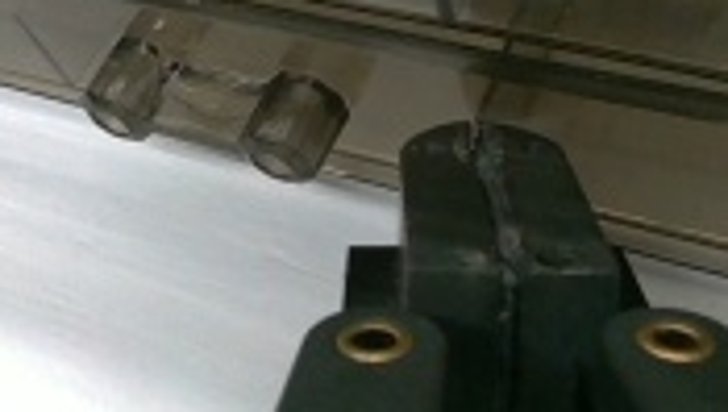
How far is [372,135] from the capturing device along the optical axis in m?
0.12

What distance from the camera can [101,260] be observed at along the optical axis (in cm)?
13.4

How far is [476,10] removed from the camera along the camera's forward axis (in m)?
0.09

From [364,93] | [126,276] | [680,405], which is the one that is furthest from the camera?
[126,276]

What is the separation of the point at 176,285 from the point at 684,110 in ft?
0.24

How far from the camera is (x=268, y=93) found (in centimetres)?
11.4

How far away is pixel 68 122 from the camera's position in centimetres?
14.9

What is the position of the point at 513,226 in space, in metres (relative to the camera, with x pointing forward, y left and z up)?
(0.068, -0.011, -0.001)

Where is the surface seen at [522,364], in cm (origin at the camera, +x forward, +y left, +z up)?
(6.2, -1.1, -1.1)

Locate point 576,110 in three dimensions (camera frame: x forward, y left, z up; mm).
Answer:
(92, -22, 10)

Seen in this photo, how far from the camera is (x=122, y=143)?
5.69 inches

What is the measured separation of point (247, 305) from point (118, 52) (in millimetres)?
39

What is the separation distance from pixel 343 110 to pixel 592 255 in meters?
0.06

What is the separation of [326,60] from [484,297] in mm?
52

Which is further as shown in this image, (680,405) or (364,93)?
(364,93)

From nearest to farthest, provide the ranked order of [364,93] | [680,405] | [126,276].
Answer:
1. [680,405]
2. [364,93]
3. [126,276]

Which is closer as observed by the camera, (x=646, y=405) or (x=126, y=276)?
(x=646, y=405)

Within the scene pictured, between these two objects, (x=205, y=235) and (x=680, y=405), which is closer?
(x=680, y=405)

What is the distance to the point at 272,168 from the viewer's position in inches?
4.57

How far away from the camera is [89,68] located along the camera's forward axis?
5.36 inches

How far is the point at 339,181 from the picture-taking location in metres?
0.13

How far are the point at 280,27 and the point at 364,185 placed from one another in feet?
0.11
